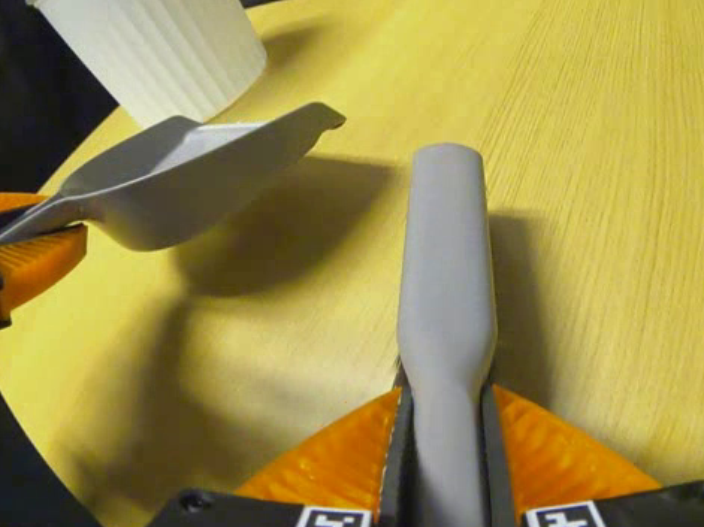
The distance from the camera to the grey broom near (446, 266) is 6.2 inches.
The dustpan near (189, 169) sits 8.4 inches from the camera.
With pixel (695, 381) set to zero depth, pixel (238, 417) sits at 3.3 inches.
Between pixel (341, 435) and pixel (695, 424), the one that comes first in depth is pixel (341, 435).
